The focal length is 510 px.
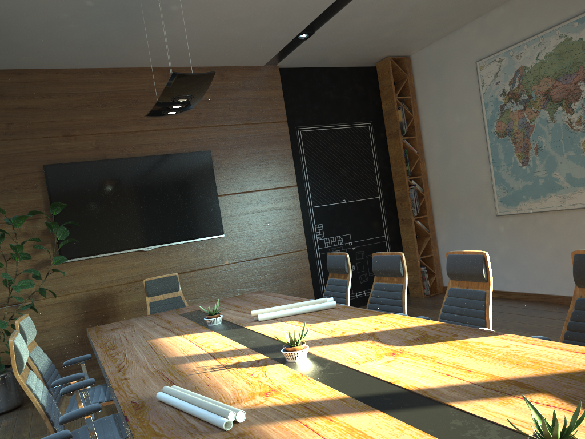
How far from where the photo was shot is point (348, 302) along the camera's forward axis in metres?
4.75

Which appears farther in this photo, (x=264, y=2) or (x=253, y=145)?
(x=253, y=145)

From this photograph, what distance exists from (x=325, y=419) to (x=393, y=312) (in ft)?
7.85

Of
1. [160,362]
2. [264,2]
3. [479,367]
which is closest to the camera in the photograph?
[479,367]

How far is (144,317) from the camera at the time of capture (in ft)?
16.1

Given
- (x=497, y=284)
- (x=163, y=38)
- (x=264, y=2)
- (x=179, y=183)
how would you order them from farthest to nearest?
(x=497, y=284) > (x=179, y=183) > (x=163, y=38) > (x=264, y=2)

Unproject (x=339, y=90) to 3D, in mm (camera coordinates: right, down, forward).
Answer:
(717, -2353, 7793)

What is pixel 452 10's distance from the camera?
20.2 ft

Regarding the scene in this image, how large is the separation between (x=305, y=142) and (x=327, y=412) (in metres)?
6.04

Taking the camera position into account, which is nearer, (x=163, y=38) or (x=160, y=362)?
(x=160, y=362)

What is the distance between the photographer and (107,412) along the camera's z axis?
472 centimetres

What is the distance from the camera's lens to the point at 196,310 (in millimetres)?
4841

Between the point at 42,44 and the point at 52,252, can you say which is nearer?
the point at 42,44

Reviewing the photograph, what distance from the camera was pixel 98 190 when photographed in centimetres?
612

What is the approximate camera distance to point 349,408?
1.87m

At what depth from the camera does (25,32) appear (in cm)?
493

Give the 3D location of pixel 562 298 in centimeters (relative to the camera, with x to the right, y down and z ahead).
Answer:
(325, 66, 609)

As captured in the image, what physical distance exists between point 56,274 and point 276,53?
3933 mm

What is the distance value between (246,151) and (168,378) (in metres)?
4.80

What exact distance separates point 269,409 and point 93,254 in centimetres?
473

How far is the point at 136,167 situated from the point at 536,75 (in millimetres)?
4926

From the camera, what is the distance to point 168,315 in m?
4.81

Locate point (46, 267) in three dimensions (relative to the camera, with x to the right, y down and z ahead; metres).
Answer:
(-2.88, 0.28, 5.93)
